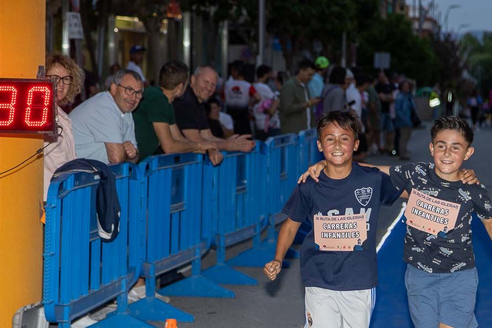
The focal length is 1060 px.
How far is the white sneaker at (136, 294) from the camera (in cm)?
931.2
